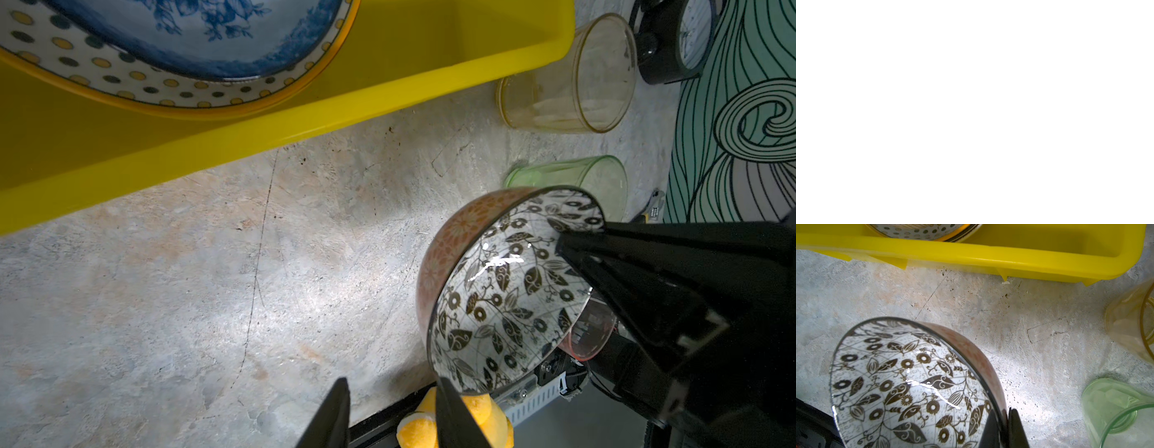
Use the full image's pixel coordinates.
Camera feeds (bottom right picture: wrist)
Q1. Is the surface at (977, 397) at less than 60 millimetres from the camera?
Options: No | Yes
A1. No

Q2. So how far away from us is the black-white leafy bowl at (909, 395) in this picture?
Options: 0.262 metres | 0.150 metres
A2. 0.150 metres

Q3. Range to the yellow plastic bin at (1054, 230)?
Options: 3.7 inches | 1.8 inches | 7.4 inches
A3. 7.4 inches

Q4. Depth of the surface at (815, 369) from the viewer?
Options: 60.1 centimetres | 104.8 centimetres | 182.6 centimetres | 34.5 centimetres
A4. 34.5 centimetres

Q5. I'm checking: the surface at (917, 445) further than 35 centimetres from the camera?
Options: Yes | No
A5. No

